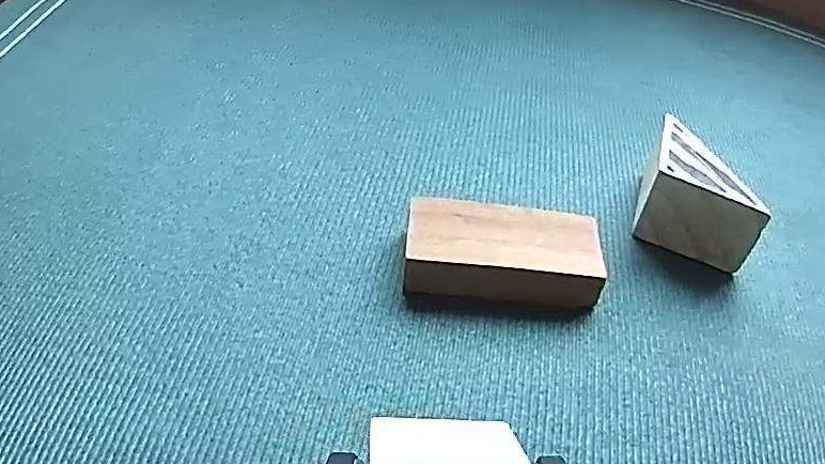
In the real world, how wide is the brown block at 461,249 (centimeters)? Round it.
3 cm
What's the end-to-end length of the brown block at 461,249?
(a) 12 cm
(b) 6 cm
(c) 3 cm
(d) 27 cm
b
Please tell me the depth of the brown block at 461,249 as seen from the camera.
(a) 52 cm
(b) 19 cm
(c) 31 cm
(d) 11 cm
b
